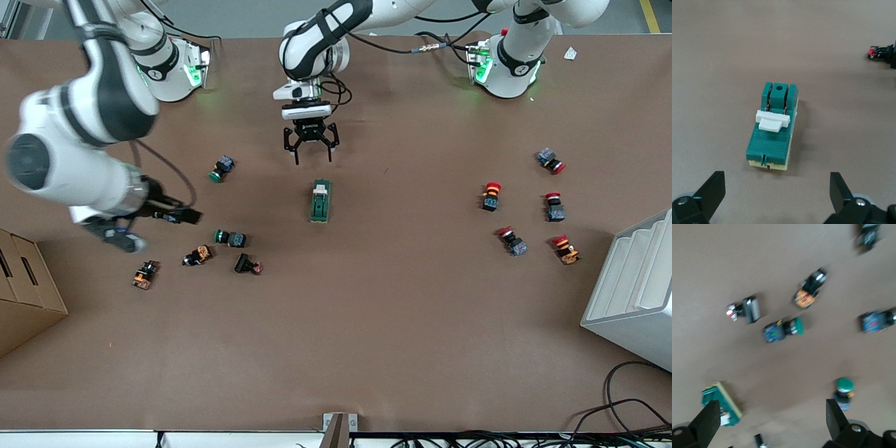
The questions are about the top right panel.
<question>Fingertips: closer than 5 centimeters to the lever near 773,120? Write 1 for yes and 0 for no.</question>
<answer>0</answer>
